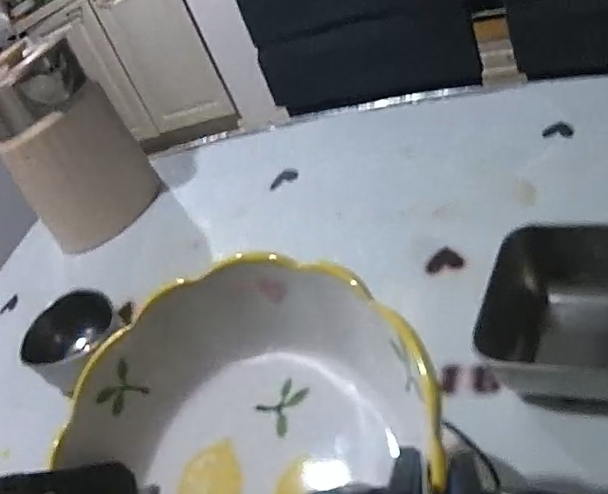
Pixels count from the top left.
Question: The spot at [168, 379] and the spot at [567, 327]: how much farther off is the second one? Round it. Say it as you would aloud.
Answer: Twelve centimetres

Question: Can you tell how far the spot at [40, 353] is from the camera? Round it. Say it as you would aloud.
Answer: Fifty centimetres

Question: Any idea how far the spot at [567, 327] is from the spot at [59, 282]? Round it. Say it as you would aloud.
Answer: Fifty-four centimetres

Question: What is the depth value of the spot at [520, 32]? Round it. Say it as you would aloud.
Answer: Eighty-six centimetres

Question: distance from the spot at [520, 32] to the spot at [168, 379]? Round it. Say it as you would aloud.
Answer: Eighty-three centimetres

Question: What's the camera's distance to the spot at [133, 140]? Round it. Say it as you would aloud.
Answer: Sixty-eight centimetres

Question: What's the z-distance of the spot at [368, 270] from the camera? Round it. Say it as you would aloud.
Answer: Forty-five centimetres

